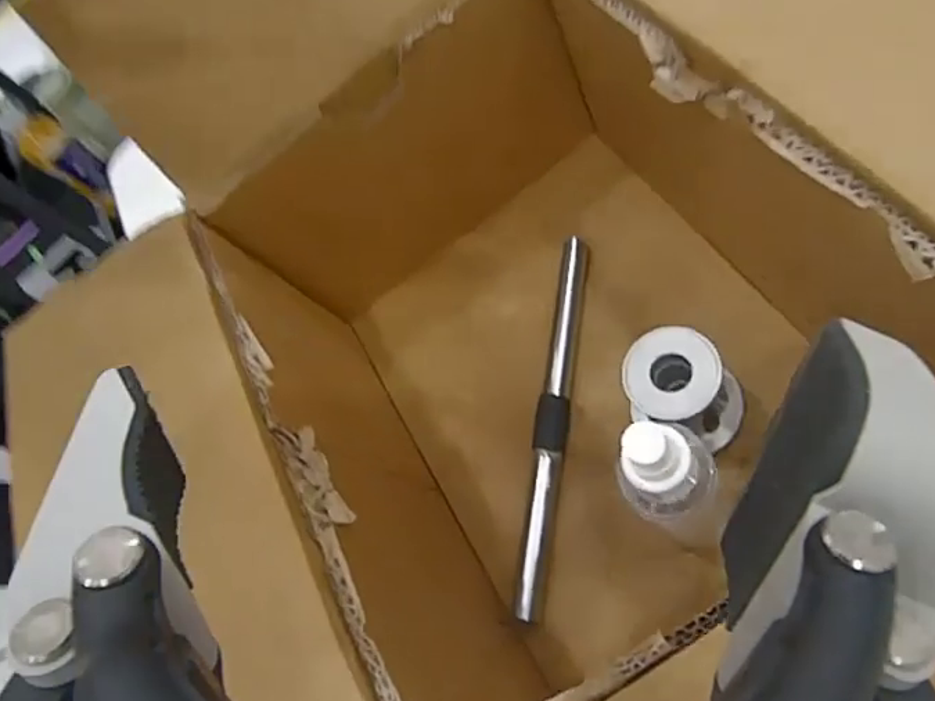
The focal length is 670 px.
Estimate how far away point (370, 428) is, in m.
0.369
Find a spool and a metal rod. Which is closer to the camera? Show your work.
Spool: at (675, 380), depth: about 32.2 cm
Metal rod: at (570, 288), depth: about 40.9 cm
Compare the depths: 32.2 < 40.9
Closer to the camera: spool
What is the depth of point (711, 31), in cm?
26.5
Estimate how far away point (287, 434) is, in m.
0.279
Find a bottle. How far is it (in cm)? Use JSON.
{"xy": [662, 462], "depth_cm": 27.9}
